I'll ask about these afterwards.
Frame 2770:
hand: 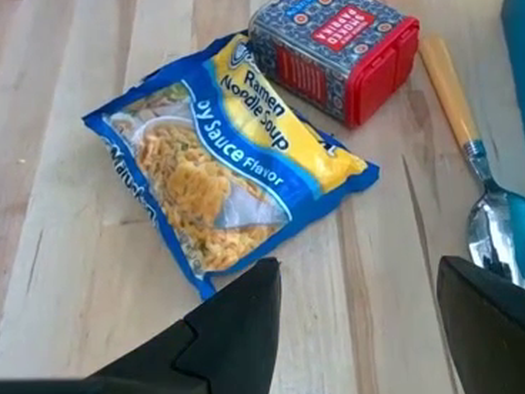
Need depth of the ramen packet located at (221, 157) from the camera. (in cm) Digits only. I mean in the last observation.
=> 24.0
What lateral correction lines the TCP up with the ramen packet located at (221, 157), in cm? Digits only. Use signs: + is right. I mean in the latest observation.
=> -6.5
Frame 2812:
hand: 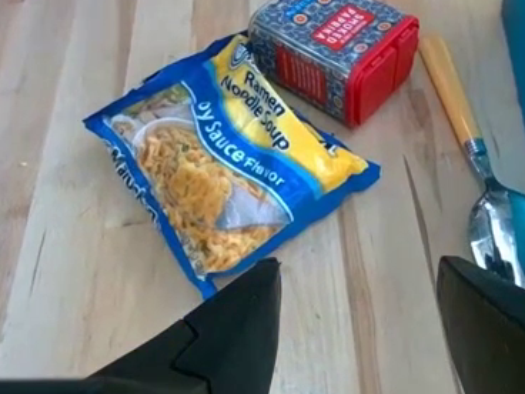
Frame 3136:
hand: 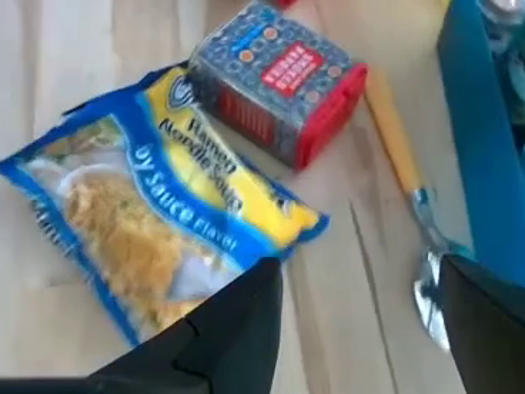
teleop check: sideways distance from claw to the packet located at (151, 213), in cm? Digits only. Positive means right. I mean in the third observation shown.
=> -9.5
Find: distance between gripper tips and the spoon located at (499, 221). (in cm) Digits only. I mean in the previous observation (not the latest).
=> 15.9
